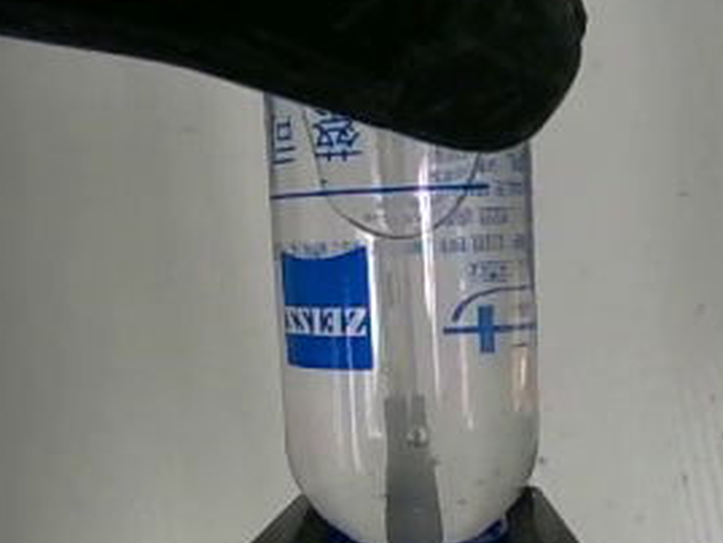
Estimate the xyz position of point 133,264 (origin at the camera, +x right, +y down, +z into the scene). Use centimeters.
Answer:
(-7.7, -0.2, 37.1)

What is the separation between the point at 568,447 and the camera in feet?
1.148

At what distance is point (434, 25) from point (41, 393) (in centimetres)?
31.9

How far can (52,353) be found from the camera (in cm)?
37.1

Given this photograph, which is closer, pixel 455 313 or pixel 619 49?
pixel 455 313

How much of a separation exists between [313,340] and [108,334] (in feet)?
0.858

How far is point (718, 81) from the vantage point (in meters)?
0.359

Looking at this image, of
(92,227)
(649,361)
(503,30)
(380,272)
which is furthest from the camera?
(92,227)

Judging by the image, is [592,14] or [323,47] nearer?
[323,47]

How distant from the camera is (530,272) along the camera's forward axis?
0.123 meters

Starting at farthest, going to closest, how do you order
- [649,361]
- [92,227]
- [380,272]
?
[92,227] > [649,361] > [380,272]

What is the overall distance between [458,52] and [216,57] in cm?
1.8

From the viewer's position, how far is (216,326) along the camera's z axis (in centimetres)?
36.6

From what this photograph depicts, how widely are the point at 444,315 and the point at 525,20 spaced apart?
45mm

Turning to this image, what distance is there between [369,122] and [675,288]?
28.8 centimetres

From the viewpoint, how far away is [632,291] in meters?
0.354

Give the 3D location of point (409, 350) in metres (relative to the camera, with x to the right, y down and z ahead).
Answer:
(0.005, 0.009, 0.118)

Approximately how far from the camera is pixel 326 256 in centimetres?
11.8

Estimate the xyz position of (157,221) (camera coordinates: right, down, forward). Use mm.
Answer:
(-68, -16, 372)

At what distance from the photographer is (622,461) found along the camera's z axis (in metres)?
0.348

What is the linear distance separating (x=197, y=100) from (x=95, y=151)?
3.9 centimetres

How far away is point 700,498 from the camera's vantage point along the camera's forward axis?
0.344 meters

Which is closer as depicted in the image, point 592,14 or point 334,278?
point 334,278
